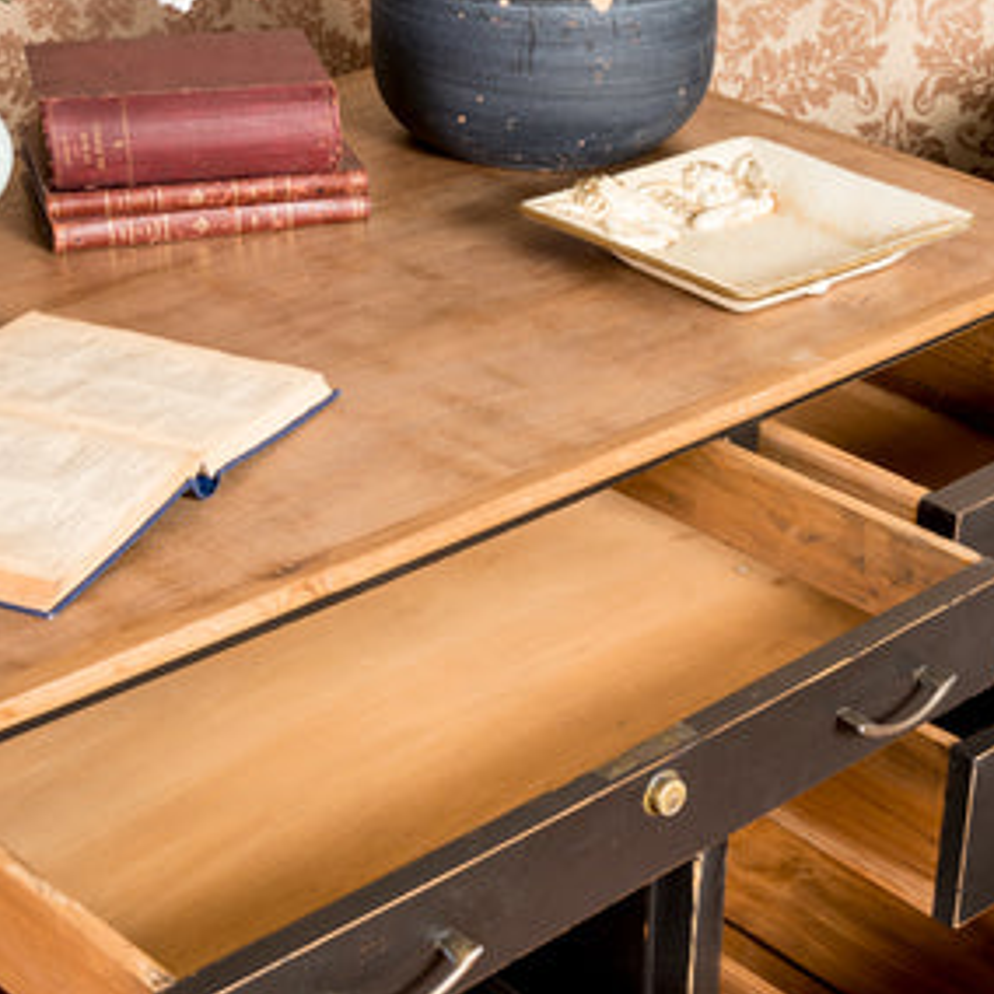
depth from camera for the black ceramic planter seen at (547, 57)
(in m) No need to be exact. 2.17 metres
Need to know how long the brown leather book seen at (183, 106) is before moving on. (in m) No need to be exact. 0.20 metres
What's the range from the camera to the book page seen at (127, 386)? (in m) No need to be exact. 1.90 metres
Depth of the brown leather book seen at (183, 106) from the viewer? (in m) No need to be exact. 2.11 metres
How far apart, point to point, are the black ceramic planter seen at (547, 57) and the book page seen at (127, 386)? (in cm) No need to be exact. 45 centimetres
